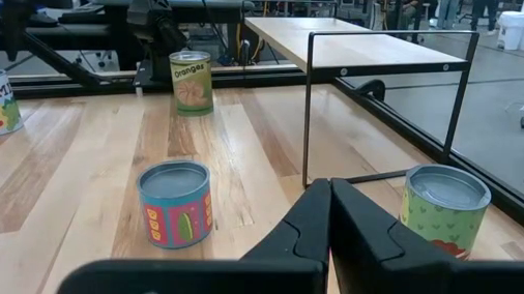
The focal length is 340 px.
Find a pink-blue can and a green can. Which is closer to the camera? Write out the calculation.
Pink-blue can: at (175, 202), depth: about 28.8 cm
Green can: at (444, 208), depth: about 25.0 cm
Comparison: 25.0 < 28.8
Closer: green can
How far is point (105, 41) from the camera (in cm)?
98.8
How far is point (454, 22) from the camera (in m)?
4.461
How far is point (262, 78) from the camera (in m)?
0.744
